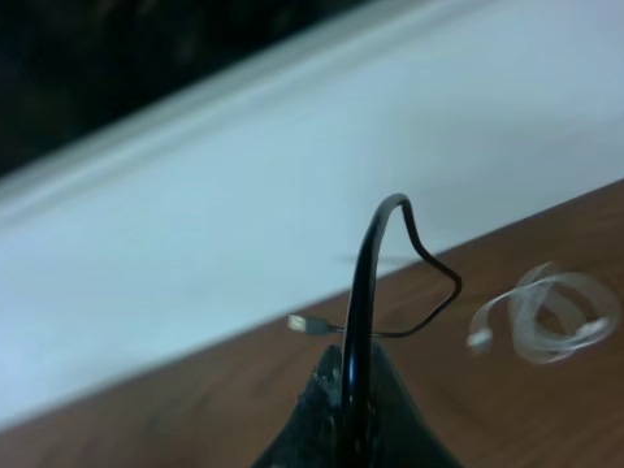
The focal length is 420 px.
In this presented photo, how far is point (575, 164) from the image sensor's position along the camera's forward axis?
22.61 inches

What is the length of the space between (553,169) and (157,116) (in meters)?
0.520

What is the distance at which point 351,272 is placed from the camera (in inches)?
25.64

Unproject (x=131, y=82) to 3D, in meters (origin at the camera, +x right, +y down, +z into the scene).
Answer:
(-0.204, -0.173, 0.495)

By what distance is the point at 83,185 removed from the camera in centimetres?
47.1

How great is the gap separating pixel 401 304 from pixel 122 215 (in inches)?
15.82

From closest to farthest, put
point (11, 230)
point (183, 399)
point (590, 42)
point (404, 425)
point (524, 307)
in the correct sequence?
point (404, 425), point (590, 42), point (11, 230), point (524, 307), point (183, 399)

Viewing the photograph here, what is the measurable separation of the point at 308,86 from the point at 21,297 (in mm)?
454

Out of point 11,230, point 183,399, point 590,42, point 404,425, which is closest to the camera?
point 404,425

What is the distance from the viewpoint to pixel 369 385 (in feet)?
0.240

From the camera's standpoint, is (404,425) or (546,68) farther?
(546,68)

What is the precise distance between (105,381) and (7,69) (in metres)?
0.500

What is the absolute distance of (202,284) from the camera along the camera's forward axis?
60.8cm

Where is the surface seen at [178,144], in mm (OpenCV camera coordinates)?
(-139, -93, 453)

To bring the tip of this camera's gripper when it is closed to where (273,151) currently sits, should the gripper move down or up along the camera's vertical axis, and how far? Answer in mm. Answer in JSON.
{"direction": "up", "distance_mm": 126}

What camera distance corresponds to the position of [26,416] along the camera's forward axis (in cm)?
77.2

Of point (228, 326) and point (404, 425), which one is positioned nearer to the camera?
point (404, 425)

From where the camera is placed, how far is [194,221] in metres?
0.526

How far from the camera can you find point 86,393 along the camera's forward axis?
0.754 meters

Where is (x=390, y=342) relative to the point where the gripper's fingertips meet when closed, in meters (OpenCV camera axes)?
(0.109, 0.124, 0.516)

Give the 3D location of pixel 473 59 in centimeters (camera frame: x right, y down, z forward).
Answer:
(17.3, -18.6, 43.5)

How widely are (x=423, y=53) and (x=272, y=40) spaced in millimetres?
171

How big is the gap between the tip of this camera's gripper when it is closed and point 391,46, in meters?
0.394

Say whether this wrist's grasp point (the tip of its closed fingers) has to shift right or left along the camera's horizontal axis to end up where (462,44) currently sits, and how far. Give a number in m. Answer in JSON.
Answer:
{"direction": "right", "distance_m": 0.148}

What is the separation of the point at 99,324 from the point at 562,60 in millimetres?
694

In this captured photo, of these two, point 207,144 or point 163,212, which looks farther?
point 163,212

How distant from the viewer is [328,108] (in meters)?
0.448
